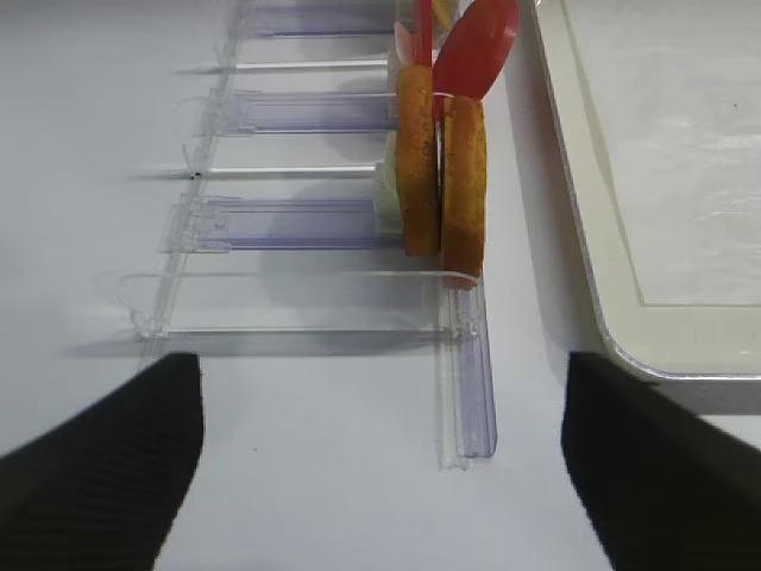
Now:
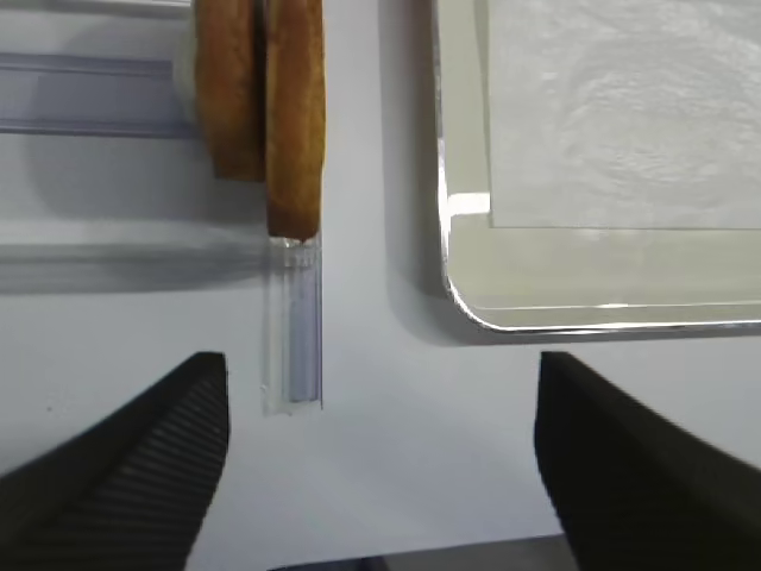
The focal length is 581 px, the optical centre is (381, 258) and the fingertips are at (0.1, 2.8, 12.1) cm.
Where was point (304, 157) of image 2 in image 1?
[473, 183]
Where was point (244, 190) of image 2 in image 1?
[418, 285]
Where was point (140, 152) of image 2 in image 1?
[343, 260]
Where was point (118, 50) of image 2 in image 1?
[330, 197]
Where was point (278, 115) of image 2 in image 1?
[453, 156]
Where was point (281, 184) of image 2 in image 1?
[455, 208]
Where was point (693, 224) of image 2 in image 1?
out of view
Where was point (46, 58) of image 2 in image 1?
[281, 204]
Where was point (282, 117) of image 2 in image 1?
[456, 157]
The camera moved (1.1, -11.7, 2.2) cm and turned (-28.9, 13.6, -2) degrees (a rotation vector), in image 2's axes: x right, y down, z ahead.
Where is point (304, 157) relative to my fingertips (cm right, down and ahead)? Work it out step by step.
In image 1: (473, 183)
Lens distortion: small
With the camera's turn undone = (473, 183) rotated by (28.9, -13.6, 2) degrees = (345, -165)
Disparity in y = -165 − 157 = -322 px
Pixels from centre = -165 − 258 = -423 px
Depth = (focal length × move down − pixels from centre × move ahead) / disparity = (581 × (-11.7) − (-423) × 2.2) / (-322) = (-6797.7 − (-930.6)) / (-322) = -5867.1 / (-322) = 18.2 cm
Right of the camera = (x − centre x) × depth / focal length = (304 − 381) × 18.2 / 581 = -2.4 cm
Down from the camera = (y − centre y) × depth / focal length = (157 − 258) × 18.2 / 581 = -3.2 cm
From the fingertips = (right, down, depth) − fingertips = (-2.4, -3.2, 18.2) − (0.1, 2.8, 12.1) = (-2.5, -6.0, 6.1) cm
Would closing now pinch that exact spot? no
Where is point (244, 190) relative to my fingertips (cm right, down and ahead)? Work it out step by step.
In image 1: (418, 285)
Lens distortion: small
With the camera's turn undone = (418, 285) rotated by (28.9, -13.6, 2) degrees = (277, -33)
Disparity in y = -33 − 190 = -223 px
Pixels from centre = -33 − 258 = -291 px
Depth = (focal length × move down − pixels from centre × move ahead) / disparity = (581 × (-11.7) − (-291) × 2.2) / (-223) = (-6797.7 − (-640.2)) / (-223) = -6157.5 / (-223) = 27.6 cm
Right of the camera = (x − centre x) × depth / focal length = (244 − 381) × 27.6 / 581 = -6.5 cm
Down from the camera = (y − centre y) × depth / focal length = (190 − 258) × 27.6 / 581 = -3.2 cm
From the fingertips = (right, down, depth) − fingertips = (-6.5, -3.2, 27.6) − (0.1, 2.8, 12.1) = (-6.6, -6.0, 15.5) cm
Would closing now pinch that exact spot? no
